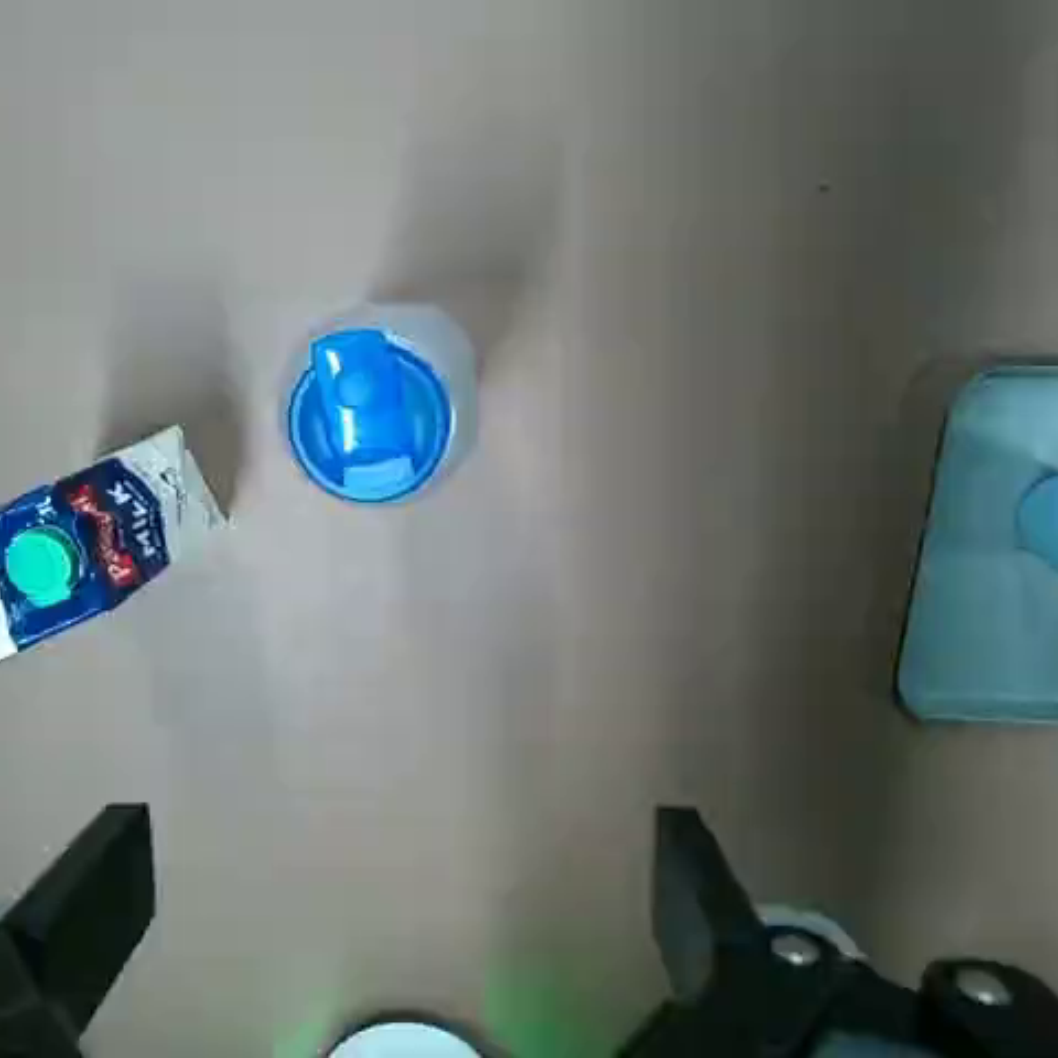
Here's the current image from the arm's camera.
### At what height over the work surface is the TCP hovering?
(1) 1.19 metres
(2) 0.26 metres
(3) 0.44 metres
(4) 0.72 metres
3

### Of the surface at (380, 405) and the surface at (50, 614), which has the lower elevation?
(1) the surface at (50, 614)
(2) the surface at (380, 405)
1

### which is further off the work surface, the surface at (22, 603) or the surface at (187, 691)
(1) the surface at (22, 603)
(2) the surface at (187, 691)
1

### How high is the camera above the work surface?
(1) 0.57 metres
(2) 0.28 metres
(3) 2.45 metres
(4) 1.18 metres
1

